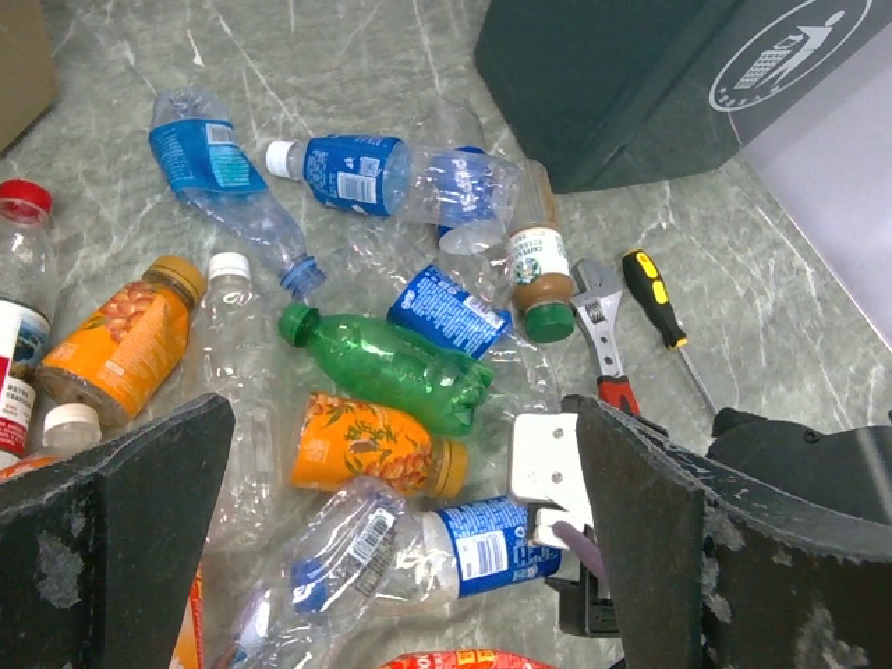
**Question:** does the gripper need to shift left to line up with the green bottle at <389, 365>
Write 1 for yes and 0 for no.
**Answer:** 1

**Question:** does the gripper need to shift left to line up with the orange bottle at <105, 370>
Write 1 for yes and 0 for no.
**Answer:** 1

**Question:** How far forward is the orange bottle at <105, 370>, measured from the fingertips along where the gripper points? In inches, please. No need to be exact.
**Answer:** 5 inches.

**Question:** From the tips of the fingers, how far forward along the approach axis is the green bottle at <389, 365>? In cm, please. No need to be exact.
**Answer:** 17 centimeters.

